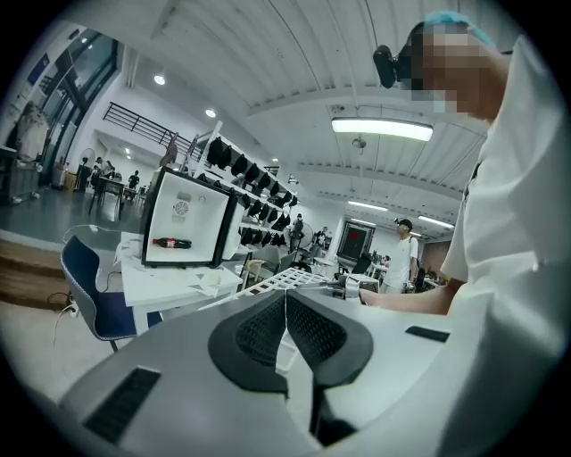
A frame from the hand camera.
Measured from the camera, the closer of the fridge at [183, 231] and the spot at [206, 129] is the fridge at [183, 231].
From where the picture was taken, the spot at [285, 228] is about 9.1 ft away.
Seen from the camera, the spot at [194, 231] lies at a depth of 2.7 ft.
